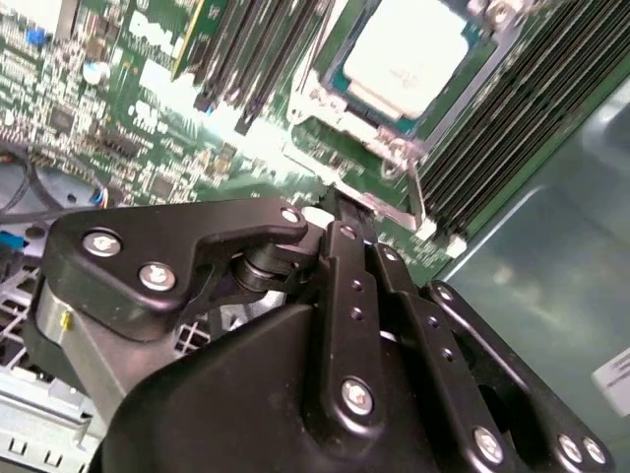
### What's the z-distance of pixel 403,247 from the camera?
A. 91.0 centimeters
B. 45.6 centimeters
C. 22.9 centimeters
C.

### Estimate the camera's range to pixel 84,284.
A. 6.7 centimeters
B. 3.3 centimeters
A.

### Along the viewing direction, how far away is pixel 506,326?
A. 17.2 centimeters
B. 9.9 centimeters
A.

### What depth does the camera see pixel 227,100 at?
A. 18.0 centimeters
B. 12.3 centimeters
A.

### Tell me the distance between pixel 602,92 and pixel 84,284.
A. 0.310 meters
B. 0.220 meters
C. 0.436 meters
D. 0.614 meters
B.

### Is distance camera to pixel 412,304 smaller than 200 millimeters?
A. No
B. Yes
B.

